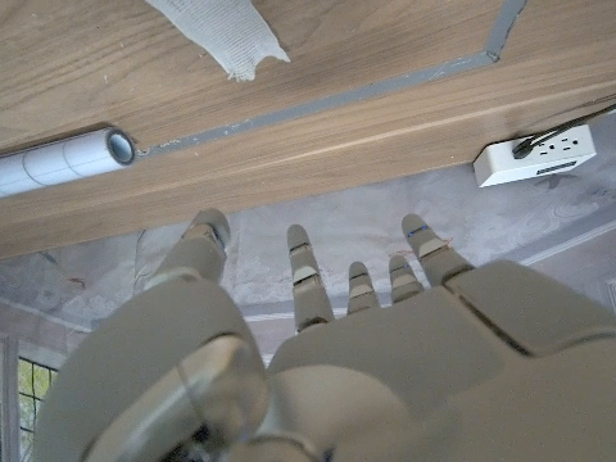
Looking at this photo, what's the depth of point (580,89)?
Answer:
Around 33.3 cm.
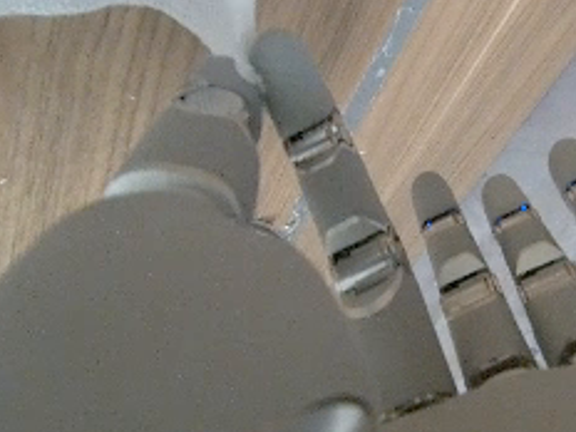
Looking at this photo, what's the depth of point (507,100)?
Answer:
Around 42.4 cm.
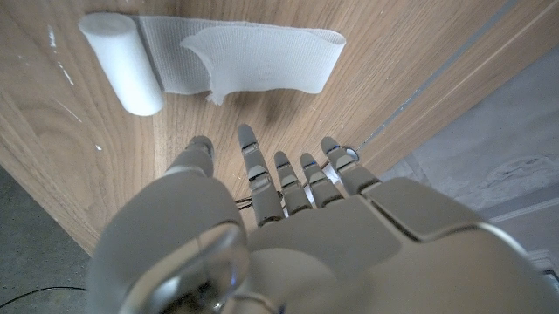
Looking at this photo, what's the depth of point (411,77)?
Answer:
Around 26.8 cm.
